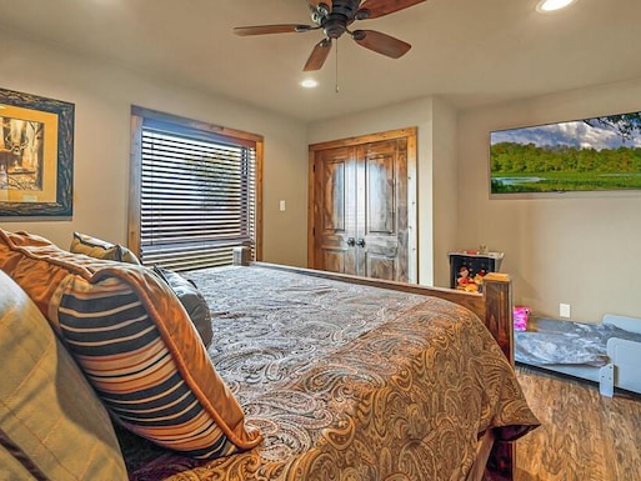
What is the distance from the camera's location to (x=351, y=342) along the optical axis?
1.17m

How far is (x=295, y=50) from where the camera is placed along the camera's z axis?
2.59 meters

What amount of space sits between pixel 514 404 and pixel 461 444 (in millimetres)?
471

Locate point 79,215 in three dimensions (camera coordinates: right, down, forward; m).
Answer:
(-1.84, -0.19, 2.61)

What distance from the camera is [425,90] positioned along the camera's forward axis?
3.46 metres

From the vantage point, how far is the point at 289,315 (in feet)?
4.90

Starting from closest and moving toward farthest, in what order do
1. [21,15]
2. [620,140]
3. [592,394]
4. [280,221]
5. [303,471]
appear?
[303,471] < [21,15] < [592,394] < [620,140] < [280,221]

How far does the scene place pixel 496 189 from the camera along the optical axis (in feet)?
12.7

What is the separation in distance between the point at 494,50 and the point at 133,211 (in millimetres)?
3106

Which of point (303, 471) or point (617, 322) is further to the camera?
point (617, 322)

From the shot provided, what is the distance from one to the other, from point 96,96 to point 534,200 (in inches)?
163

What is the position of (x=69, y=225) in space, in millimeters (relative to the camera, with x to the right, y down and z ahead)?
(-1882, -113, 2559)

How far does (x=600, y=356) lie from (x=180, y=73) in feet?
13.1

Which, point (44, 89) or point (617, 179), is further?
point (617, 179)

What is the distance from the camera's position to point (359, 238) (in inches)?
168

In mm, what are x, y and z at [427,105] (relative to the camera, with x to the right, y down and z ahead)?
(1084, -1372, 3629)

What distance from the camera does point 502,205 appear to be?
388 cm

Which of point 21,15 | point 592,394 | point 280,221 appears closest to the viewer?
point 21,15

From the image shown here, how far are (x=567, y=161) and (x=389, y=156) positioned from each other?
1681 mm

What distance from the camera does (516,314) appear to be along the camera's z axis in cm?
343

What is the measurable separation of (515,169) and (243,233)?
297 cm

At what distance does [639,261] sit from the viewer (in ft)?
10.7

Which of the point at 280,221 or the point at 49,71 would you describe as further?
the point at 280,221
